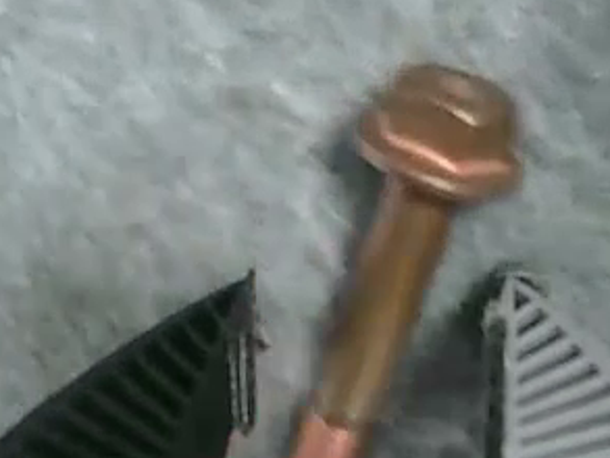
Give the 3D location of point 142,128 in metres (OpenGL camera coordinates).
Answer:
(-0.022, 0.014, -0.126)

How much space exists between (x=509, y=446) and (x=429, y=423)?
0.036 metres

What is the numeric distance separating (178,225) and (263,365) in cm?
2.3

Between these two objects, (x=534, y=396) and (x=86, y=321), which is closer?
(x=534, y=396)

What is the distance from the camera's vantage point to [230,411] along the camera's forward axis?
0.395 feet

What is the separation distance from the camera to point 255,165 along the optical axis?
0.124 m

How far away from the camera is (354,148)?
4.72 inches

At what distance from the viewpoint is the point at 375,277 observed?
0.119 meters

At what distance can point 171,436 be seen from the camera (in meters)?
0.100

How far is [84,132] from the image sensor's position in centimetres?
12.8

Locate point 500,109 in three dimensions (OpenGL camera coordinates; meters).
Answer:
(0.022, 0.014, -0.106)

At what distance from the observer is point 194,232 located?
129 mm

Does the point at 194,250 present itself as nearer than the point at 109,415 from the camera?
No

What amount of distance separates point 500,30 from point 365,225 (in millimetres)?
30

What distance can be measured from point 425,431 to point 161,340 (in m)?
0.041

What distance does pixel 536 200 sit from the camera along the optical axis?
0.383 feet

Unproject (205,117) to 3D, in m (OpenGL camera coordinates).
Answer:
(-0.013, 0.015, -0.123)

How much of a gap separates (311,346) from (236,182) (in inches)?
0.99

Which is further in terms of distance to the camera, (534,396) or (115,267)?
(115,267)

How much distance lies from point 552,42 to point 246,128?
0.040 m

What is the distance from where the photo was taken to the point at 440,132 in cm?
10.5
